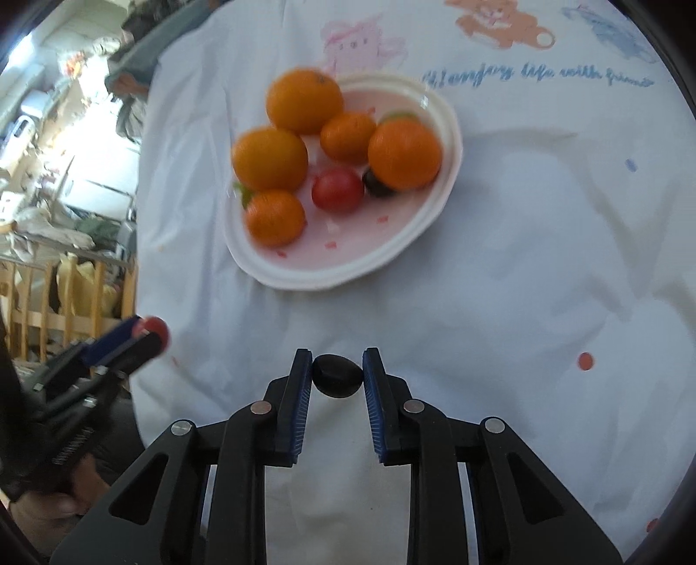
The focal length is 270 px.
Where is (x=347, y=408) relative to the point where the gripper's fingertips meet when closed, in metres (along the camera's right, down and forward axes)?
(0.005, 0.037, 0.025)

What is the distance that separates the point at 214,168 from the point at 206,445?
277 mm

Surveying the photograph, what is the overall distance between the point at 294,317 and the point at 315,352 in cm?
3.0

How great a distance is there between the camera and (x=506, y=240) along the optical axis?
125 millimetres

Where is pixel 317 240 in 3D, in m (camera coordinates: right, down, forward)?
(-0.015, -0.035, 0.191)

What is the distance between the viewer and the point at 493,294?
0.126 m

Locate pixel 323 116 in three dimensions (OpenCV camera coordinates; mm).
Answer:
(-11, -133, 176)

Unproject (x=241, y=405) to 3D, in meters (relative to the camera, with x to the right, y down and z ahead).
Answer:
(-0.076, 0.092, 0.189)

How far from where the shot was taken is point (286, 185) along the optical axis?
19.3 centimetres

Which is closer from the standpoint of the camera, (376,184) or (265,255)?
(376,184)

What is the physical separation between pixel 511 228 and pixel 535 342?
63mm

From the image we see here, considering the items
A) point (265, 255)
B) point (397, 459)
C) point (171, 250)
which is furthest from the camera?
point (171, 250)

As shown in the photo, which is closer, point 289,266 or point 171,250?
point 289,266

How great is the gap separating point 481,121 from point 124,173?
8.980ft

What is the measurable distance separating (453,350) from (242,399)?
0.518 ft

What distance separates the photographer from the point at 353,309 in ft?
0.546

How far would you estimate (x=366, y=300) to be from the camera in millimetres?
163

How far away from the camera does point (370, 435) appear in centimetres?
14.2

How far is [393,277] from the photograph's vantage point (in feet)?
0.515

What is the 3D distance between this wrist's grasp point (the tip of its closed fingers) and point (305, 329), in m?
0.058

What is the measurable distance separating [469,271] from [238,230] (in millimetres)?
173

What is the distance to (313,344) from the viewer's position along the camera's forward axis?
176mm

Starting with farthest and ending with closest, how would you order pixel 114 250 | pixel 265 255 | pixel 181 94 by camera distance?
1. pixel 114 250
2. pixel 181 94
3. pixel 265 255

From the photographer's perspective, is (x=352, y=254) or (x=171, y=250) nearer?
(x=352, y=254)

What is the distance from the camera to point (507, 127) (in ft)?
0.415

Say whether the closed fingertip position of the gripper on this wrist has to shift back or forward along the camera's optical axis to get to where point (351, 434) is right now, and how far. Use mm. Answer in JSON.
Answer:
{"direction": "forward", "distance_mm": 19}

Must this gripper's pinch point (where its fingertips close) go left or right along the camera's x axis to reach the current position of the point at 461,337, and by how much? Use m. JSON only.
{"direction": "right", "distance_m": 0.065}
